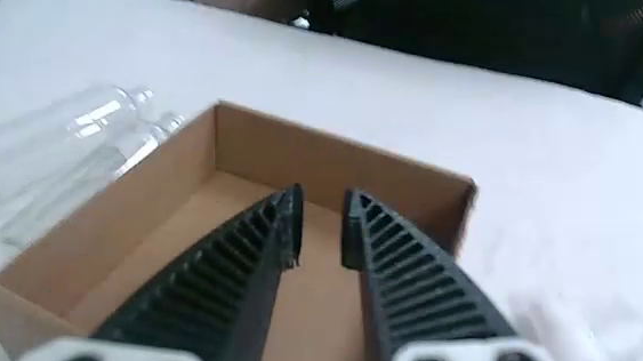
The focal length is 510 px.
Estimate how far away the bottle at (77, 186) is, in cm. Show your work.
True size ≈ 13.2 cm
Endpoints: (5, 241), (172, 114)
Size in the image = √((172 - 5)² + (241 - 114)²) = 210 px
Distance from the camera = focal length × true size / size in the image = 510 × 13.2 / 210 = 32.1 cm
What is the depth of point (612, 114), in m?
0.427
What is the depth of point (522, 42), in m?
0.590
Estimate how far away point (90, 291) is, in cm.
24.8
